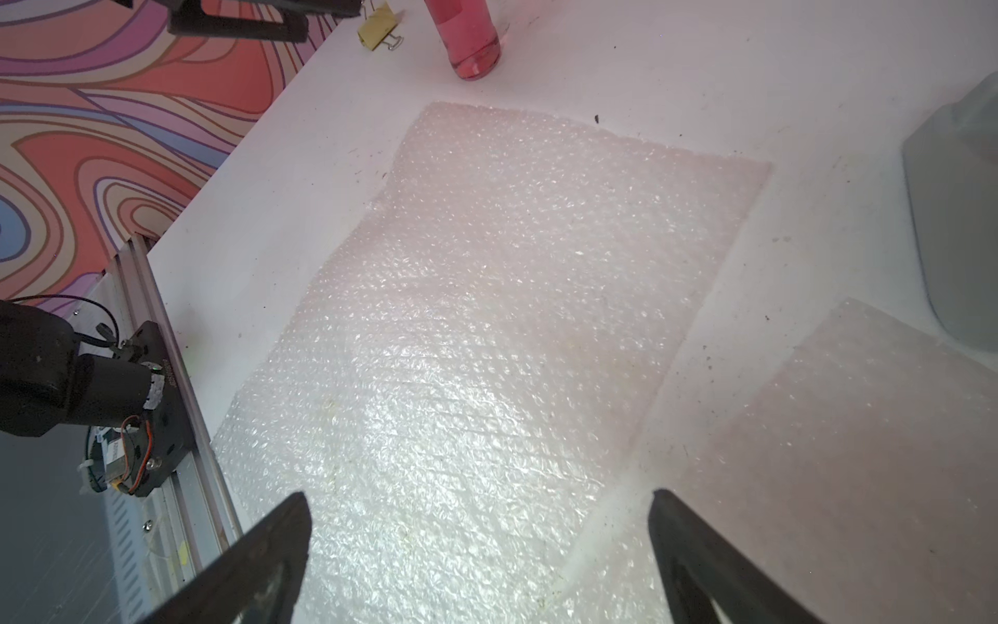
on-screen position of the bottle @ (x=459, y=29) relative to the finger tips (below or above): above
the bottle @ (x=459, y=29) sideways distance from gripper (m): left by 0.028
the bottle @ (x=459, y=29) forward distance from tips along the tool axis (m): 0.344
